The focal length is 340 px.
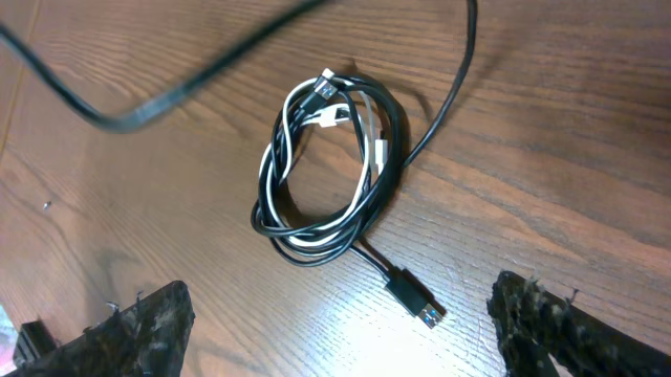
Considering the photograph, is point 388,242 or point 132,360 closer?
point 132,360

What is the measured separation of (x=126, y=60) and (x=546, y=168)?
0.510 metres

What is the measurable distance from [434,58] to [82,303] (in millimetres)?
539

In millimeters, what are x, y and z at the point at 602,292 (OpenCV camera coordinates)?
(141, 55, 176)

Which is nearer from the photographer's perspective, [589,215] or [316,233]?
[589,215]

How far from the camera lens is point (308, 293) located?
271 millimetres

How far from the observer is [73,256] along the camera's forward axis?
0.493 meters

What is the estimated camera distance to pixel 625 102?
7.02 inches

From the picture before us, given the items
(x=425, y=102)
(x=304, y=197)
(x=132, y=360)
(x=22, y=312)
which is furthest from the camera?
(x=22, y=312)

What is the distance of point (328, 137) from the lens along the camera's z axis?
0.275m

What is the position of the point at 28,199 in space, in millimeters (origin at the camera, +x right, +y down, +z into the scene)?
(-541, 22, 601)

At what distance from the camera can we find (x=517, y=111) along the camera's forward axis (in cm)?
20.5

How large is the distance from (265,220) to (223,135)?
0.368 feet

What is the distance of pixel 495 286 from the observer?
3.74 inches

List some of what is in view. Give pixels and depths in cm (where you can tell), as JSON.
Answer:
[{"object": "white cable", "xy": [371, 147]}, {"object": "black cable", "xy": [393, 157]}, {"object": "plug", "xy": [416, 298], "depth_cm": 22.4}]

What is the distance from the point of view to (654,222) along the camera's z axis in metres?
0.168

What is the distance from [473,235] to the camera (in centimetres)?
21.1

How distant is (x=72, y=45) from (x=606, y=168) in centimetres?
72.9
